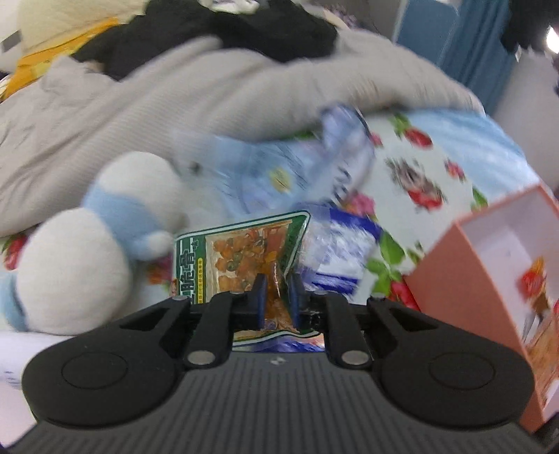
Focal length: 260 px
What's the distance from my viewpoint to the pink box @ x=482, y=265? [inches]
I'd say 6.8 in.
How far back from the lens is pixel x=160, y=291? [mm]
That's 256 mm.
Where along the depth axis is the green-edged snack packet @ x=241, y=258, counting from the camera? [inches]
That's 6.3 in.
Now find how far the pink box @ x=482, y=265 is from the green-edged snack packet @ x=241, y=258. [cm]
Somewhere around 19.9 cm.
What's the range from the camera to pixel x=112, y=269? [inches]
Approximately 7.4 in.
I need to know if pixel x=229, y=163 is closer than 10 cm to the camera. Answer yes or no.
No.
